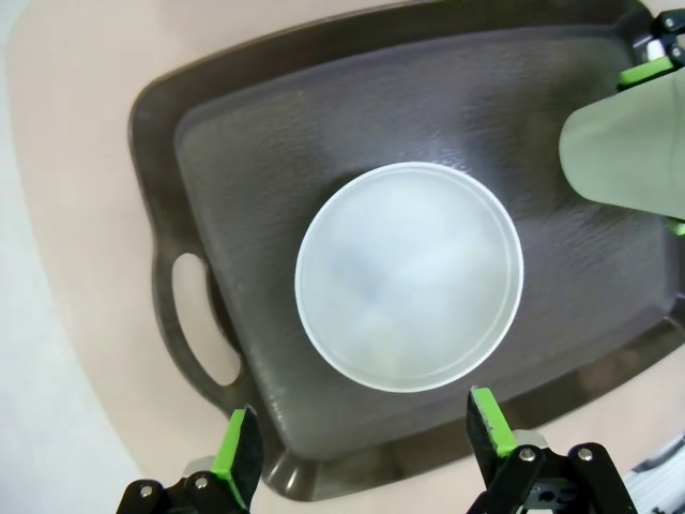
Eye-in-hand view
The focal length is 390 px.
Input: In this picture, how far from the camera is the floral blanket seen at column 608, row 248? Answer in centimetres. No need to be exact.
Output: not found
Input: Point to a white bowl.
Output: column 409, row 275
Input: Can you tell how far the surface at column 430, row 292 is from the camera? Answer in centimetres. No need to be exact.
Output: 24
